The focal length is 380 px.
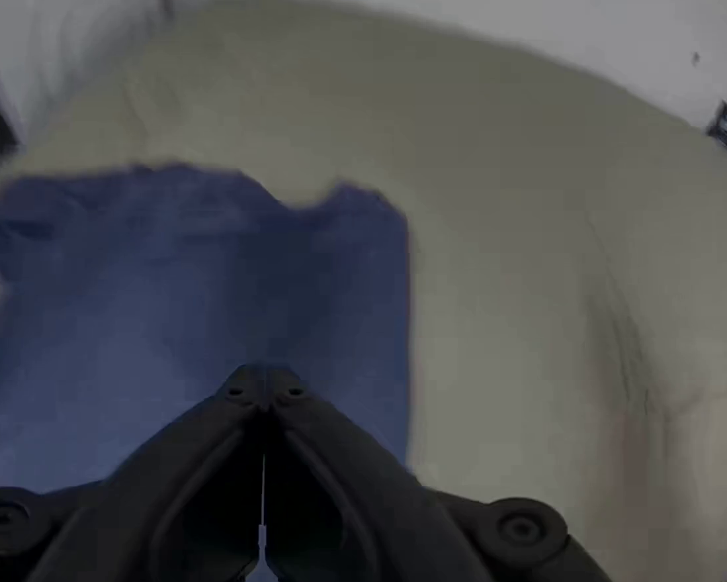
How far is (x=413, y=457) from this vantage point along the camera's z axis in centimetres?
29.4

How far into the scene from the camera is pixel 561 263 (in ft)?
1.342

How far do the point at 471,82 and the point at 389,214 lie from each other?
1.185 feet

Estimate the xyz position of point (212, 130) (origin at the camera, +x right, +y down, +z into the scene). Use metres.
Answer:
(-0.182, -0.195, 0.401)

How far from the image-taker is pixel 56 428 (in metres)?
0.224

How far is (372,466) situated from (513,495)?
0.978ft

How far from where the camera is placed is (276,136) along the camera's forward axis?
0.415 metres

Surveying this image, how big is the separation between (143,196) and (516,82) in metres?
0.656

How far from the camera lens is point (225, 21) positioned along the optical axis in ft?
1.803

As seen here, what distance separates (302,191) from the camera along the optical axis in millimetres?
381

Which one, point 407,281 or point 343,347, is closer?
point 343,347

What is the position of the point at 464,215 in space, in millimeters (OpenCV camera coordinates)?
(115, -79, 411)

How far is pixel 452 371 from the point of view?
1.085ft

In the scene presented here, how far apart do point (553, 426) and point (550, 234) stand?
0.717ft

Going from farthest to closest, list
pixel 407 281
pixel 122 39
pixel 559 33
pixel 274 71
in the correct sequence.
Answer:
pixel 559 33 > pixel 122 39 > pixel 274 71 > pixel 407 281

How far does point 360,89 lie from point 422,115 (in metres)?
0.098

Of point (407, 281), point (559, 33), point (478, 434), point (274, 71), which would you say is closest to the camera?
point (478, 434)

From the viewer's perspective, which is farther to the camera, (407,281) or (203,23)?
(203,23)

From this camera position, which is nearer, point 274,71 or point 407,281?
point 407,281

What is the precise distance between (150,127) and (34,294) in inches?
10.19

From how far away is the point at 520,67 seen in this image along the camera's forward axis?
2.126ft

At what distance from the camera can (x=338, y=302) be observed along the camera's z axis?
332mm

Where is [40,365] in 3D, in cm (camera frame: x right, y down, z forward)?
(-26.7, 8.1, 23.8)
